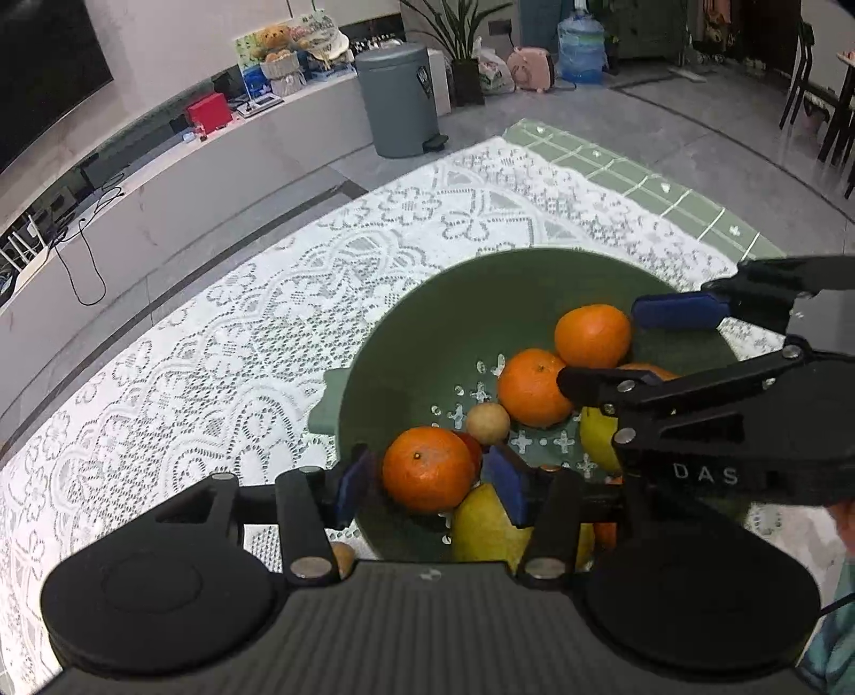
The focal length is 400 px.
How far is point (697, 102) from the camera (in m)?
1.594
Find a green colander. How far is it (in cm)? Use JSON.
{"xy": [396, 321], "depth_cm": 20.2}
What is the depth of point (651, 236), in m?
0.329
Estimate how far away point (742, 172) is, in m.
1.126
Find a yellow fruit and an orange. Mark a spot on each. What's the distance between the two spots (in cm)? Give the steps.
Yellow fruit: at (487, 527), depth: about 15.9 cm
Orange: at (425, 468), depth: about 17.2 cm
Difference across the image: about 3.5 cm
Depth difference = 17.2 - 15.9 = 1.3 cm
Distance = sqrt(difference across the image^2 + depth difference^2) = sqrt(3.5^2 + 1.3^2) = 3.7 cm
